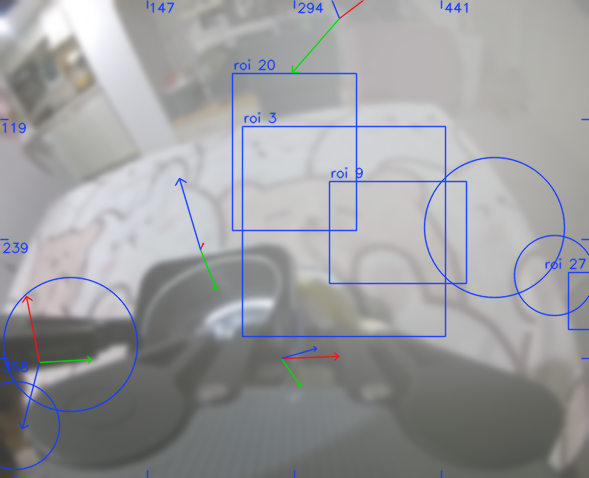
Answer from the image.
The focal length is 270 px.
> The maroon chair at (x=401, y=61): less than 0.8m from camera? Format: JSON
{"answer": false}
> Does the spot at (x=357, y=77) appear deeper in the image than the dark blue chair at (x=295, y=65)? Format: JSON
{"answer": true}
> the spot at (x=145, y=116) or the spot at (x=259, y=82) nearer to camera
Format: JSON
{"answer": "spot at (x=259, y=82)"}
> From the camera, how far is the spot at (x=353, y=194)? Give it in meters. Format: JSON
{"answer_m": 0.39}
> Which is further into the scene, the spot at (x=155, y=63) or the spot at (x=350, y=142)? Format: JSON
{"answer": "spot at (x=155, y=63)"}
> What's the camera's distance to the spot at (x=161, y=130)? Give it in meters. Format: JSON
{"answer_m": 2.01}
